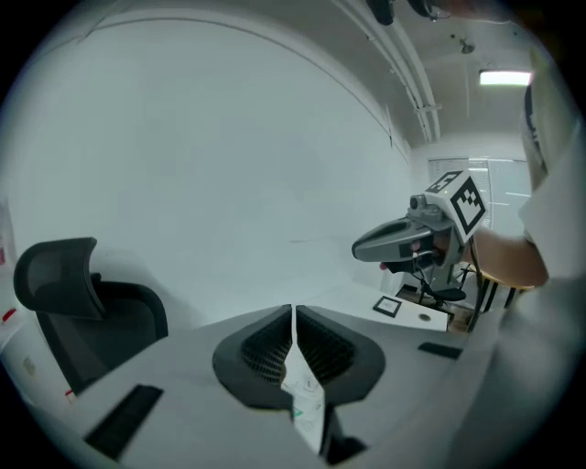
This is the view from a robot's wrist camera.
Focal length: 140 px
Input: How far does the point at (x=258, y=184) lie from the point of view of this shot?
A: 46.9 cm
B: 23.5 cm
Output: A
Input: How far does the point at (x=340, y=228) lie from the point of view of this shot?
A: 74.8 cm
B: 27.6 cm
C: 45.5 cm
Output: A
Input: How far does the point at (x=189, y=190) lie from the point of view of this shot?
A: 70.3 cm
B: 34.7 cm
C: 17.1 cm
Output: B
